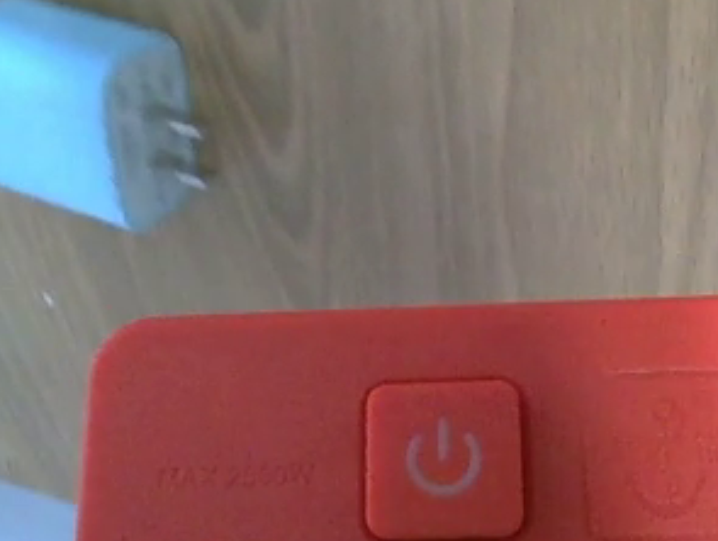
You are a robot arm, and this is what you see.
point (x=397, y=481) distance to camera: 7.1 cm.
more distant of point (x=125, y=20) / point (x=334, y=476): Point (x=125, y=20).
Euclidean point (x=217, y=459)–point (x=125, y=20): 16.7 cm.
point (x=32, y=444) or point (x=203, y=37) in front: Point (x=203, y=37).
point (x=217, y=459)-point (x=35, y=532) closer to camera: Point (x=217, y=459).
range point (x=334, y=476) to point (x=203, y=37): 15.7 cm.
